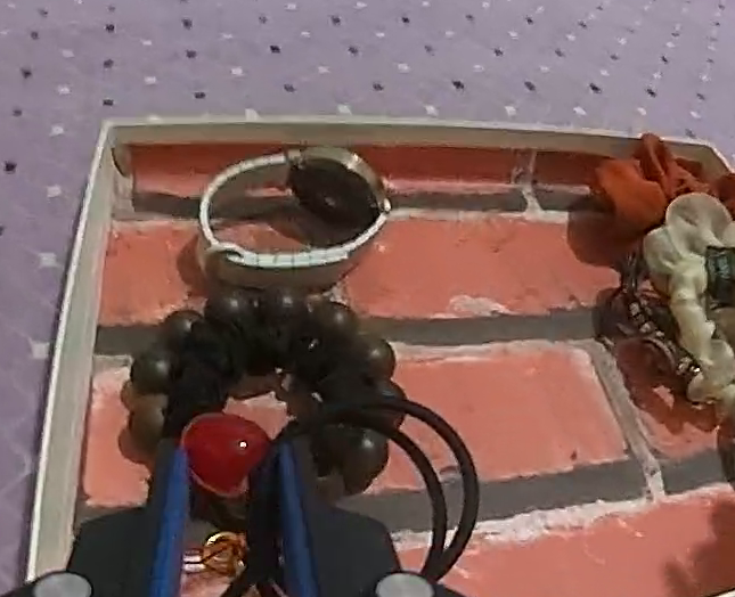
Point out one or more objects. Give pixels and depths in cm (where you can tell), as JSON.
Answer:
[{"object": "bangle", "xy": [296, 222]}, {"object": "black hair tie", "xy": [439, 480]}, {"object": "bead bracelet", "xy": [262, 370]}, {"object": "orange scrunchie", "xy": [672, 182]}, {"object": "tray", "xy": [63, 393], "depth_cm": 20.5}, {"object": "red bead", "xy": [222, 454], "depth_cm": 12.4}]

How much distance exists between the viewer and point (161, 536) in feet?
0.288

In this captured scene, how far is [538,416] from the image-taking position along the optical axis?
0.262 metres

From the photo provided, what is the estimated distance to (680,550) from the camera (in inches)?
8.98

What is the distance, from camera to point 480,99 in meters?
0.423

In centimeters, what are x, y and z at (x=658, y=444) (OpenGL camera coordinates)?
(11.8, -5.7, -26.0)

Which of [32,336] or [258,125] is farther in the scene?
[258,125]

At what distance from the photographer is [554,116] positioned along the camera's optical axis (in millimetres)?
425

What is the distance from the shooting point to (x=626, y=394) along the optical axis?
10.86 inches

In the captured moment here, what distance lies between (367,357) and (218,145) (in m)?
0.137

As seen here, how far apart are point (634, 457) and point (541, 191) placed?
161 mm

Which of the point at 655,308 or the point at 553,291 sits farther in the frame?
the point at 553,291

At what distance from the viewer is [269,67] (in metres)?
0.418

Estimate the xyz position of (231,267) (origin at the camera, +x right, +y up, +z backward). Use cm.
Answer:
(-5.2, 1.2, -26.6)

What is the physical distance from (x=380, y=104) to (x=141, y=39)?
17.1 cm

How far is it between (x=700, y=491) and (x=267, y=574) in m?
0.199

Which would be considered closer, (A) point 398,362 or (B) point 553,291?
(A) point 398,362

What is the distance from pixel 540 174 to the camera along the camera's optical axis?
1.198 ft
